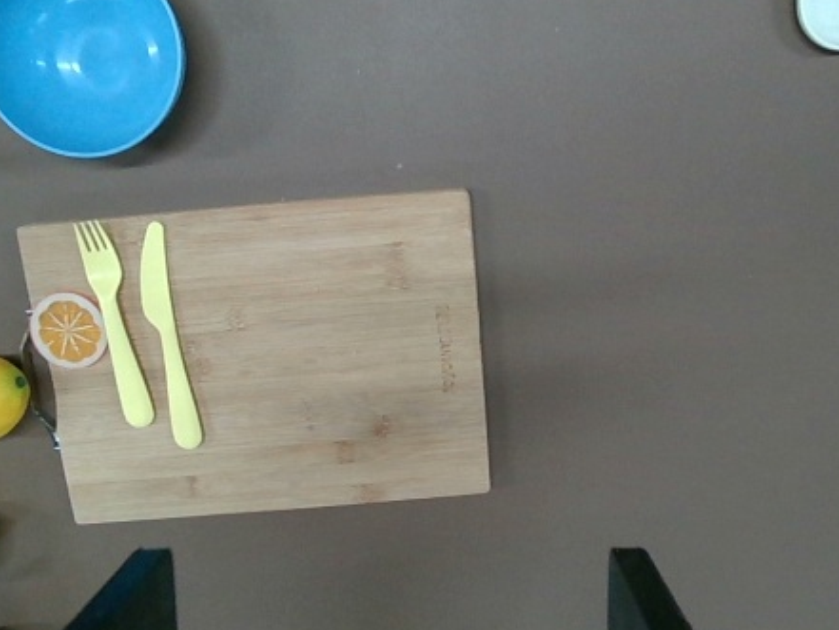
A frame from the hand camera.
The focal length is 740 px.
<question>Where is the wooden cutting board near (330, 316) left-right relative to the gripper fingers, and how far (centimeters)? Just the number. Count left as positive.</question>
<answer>7.2</answer>
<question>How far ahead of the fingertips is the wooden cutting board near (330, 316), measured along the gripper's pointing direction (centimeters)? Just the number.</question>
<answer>38.7</answer>
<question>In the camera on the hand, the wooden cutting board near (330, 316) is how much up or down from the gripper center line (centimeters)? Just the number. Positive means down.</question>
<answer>-0.5</answer>
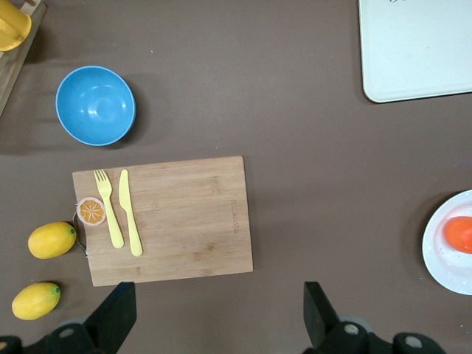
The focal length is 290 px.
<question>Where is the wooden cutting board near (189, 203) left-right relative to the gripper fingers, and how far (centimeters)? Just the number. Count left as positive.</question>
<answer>8.7</answer>
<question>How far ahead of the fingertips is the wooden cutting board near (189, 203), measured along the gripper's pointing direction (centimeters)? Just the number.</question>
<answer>39.6</answer>
